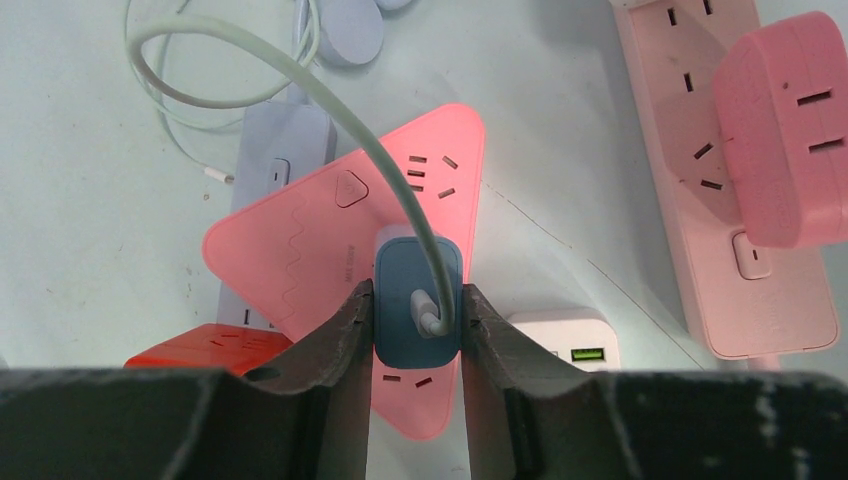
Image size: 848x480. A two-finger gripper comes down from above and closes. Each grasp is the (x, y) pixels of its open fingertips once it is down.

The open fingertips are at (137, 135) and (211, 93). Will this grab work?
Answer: No

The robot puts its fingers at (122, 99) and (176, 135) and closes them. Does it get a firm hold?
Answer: No

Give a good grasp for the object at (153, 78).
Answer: [[154, 104], [180, 60]]

